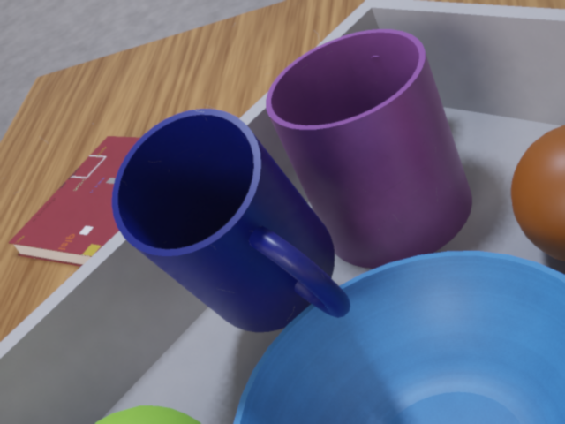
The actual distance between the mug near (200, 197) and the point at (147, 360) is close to 0.108 meters.
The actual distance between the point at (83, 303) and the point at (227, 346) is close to 0.081 meters.
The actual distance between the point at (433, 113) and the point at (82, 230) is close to 0.272 meters.
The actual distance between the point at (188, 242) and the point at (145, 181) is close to 0.050 meters.
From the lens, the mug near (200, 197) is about 0.448 meters away.
